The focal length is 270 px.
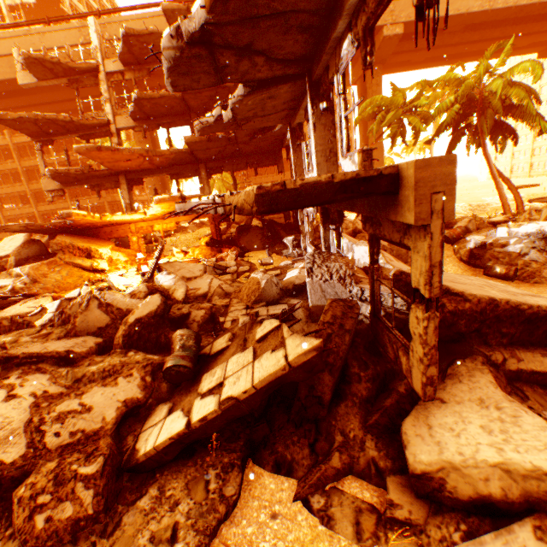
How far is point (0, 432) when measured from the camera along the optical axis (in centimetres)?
378

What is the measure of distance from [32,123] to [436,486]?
22082 millimetres

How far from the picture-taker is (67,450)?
377cm

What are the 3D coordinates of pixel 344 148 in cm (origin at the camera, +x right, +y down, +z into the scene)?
(147, -258, 564)

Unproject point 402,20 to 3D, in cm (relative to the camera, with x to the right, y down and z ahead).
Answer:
(1055, -2078, 2242)

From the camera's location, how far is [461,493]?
10.2 ft

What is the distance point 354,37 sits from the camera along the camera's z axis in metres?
4.25

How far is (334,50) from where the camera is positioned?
5.24 meters

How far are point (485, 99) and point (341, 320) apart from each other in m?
25.9

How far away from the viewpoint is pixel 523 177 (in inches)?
2517

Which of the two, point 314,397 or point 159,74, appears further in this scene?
point 159,74

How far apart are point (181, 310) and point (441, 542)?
6.21 m

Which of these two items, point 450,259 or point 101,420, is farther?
point 450,259

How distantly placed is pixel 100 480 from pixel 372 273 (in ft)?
16.4

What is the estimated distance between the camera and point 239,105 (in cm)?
780

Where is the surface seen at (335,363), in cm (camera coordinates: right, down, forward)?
(98, 142, 432)

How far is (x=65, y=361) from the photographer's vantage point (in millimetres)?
5379

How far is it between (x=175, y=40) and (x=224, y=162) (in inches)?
487

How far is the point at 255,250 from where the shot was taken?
1514 cm

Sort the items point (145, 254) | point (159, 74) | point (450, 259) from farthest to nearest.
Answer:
point (159, 74) → point (145, 254) → point (450, 259)

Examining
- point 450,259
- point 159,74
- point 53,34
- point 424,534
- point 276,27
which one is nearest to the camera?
point 424,534

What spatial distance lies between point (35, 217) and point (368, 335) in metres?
57.5

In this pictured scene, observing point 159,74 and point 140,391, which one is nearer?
point 140,391
